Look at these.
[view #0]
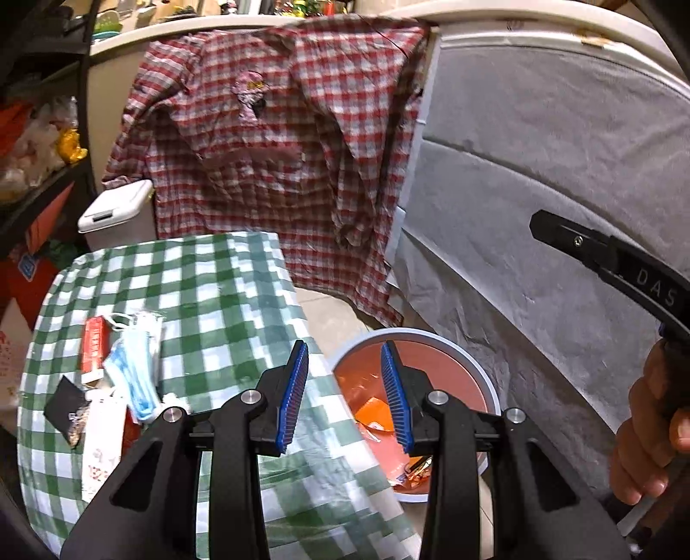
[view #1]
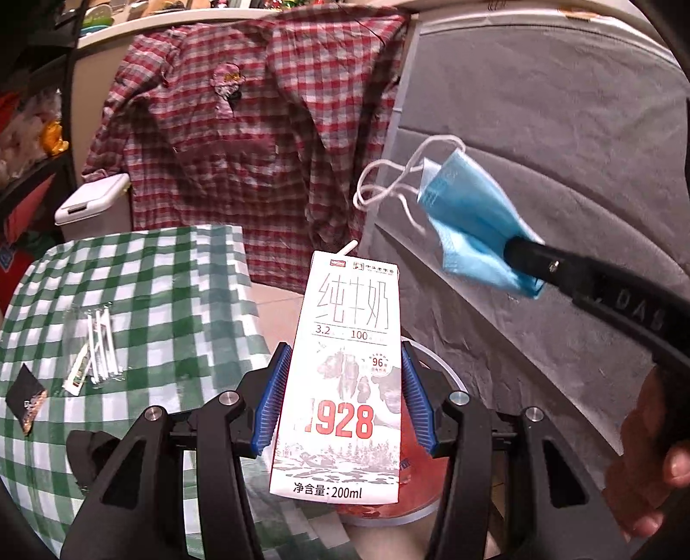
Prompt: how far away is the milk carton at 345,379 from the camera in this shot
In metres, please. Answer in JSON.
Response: {"estimate_m": 0.099}

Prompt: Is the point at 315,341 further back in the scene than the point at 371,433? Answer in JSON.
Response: {"estimate": true}

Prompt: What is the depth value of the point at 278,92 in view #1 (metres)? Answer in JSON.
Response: {"estimate_m": 0.435}

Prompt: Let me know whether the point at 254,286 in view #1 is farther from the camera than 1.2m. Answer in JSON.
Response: {"estimate": false}

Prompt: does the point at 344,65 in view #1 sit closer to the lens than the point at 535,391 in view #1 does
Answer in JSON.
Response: {"estimate": false}

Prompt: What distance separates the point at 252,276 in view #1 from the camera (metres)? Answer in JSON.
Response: {"estimate_m": 0.775}

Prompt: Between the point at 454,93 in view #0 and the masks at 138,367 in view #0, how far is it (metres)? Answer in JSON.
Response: {"estimate_m": 0.573}

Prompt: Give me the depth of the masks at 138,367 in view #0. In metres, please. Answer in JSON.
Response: {"estimate_m": 0.192}

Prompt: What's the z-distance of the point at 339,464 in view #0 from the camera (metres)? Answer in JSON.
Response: {"estimate_m": 0.201}

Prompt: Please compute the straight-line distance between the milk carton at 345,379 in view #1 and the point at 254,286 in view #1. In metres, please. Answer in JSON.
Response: {"estimate_m": 0.737}

